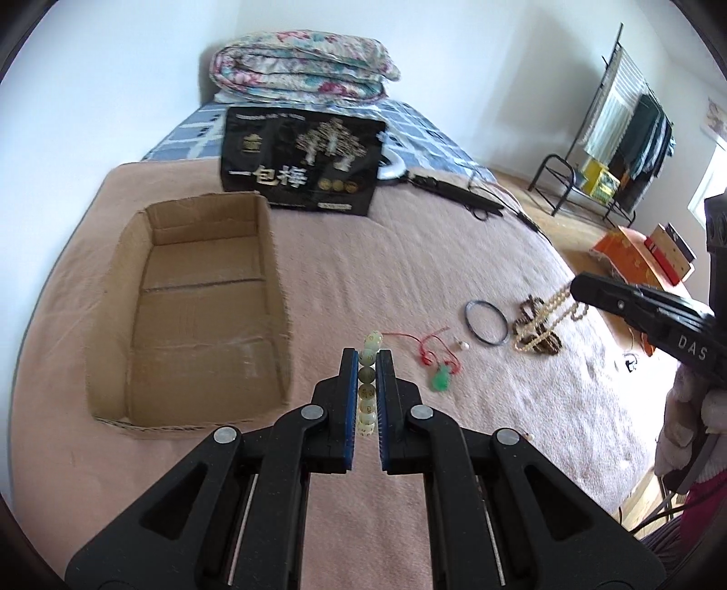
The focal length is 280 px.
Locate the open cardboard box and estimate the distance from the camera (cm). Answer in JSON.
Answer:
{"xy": [191, 313], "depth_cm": 25.0}

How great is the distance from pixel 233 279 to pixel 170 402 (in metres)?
0.153

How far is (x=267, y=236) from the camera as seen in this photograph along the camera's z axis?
0.931ft

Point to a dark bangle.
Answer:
[485, 323]

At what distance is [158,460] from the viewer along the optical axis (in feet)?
0.502

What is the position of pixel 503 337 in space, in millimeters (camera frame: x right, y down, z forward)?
(180, 67, 326)

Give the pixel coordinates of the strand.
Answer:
[543, 318]

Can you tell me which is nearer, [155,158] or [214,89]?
[155,158]

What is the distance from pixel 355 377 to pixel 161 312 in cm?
25.3

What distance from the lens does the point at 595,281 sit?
0.434 feet

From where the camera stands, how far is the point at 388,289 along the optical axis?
34.0 centimetres

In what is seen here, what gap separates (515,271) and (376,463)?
15.00 inches

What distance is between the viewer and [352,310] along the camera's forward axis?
0.306 metres

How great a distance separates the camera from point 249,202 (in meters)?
0.312

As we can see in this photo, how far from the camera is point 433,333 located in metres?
0.308

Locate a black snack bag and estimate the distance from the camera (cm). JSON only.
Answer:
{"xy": [302, 161], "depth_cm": 36.6}

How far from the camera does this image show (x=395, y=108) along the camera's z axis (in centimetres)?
119.8

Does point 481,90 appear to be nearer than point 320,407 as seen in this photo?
No

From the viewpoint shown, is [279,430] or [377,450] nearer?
[279,430]

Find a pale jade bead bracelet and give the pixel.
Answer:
(367, 388)

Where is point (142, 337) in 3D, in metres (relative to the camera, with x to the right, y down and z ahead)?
(-0.225, 0.052, 0.216)

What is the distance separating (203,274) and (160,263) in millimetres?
68
